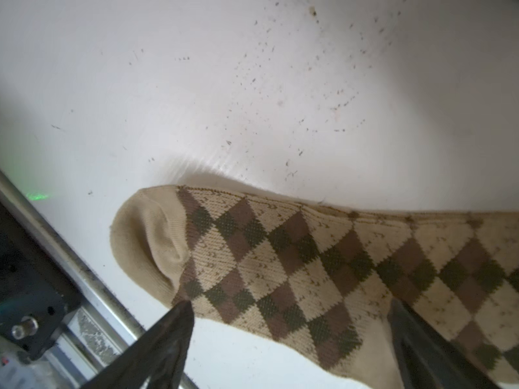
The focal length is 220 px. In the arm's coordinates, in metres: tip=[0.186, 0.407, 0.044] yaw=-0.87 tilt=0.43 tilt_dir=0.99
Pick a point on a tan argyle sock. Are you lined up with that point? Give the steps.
Tan argyle sock: at (295, 272)
Going straight down, the gripper lands at: (295, 282)
Error right in the picture ≈ 0.000 m
Error up in the picture ≈ 0.005 m
Picture right, in the arm's axes = (cos(yaw), sin(yaw)) = (cos(-0.87), sin(-0.87)) = (0.645, -0.764)
Picture up, in the arm's axes = (-sin(yaw), cos(yaw)) = (0.764, 0.645)
Move = error right · picture right + error up · picture up = 0.000 · (0.645, -0.764) + 0.005 · (0.764, 0.645) = (0.004, 0.003) m
Goal = tip + move = (0.186, 0.407) + (0.004, 0.003) = (0.190, 0.410) m
Length of the move = √(0.004² + 0.003²) = 0.005 m
Lined up (within 0.02 m)? 0.005 < 0.02, so yes
